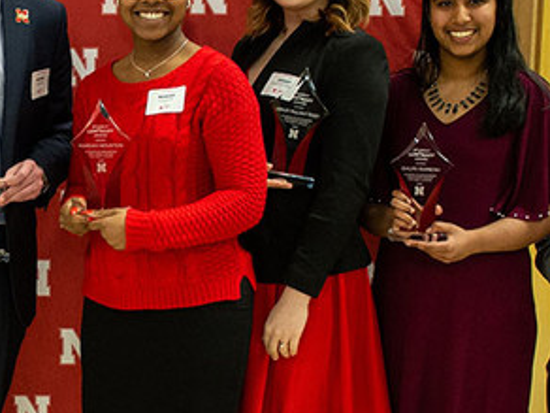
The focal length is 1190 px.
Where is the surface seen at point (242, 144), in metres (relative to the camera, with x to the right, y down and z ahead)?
(-0.08, -0.14, 2.76)

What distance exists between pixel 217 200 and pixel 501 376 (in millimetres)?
857

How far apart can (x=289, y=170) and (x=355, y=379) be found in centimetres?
58

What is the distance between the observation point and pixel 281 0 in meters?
2.98

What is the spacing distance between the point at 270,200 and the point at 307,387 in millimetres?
480

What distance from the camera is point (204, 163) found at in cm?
281

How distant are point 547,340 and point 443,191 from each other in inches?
77.0

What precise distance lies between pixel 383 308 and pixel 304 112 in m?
0.58

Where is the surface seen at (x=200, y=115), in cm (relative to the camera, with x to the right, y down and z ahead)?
(-17, -21, 277)

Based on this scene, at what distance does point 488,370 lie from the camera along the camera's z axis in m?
3.04

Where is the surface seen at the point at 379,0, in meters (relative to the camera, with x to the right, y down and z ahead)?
(0.28, -0.58, 3.54)

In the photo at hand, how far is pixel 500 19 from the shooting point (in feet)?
9.93

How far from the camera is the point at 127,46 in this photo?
11.2 ft

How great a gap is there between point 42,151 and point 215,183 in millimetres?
467

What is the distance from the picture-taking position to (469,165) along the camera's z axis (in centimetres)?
301

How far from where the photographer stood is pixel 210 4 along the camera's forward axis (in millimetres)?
3465

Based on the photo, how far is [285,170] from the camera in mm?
2976

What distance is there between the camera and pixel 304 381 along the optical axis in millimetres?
3050
